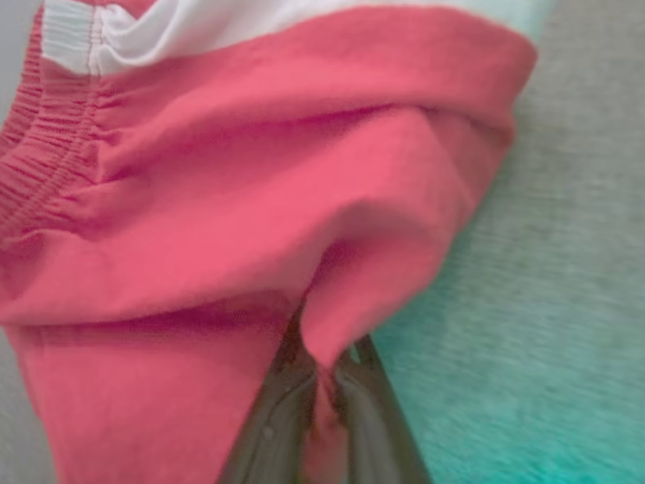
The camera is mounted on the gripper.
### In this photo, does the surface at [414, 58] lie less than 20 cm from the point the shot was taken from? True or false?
true

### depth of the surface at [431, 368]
I'd estimate 9.5 cm.

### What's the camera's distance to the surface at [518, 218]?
I'd say 10.5 cm.

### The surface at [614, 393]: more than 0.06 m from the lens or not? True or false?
true

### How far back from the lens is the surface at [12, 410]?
Roughly 13.6 cm from the viewpoint.

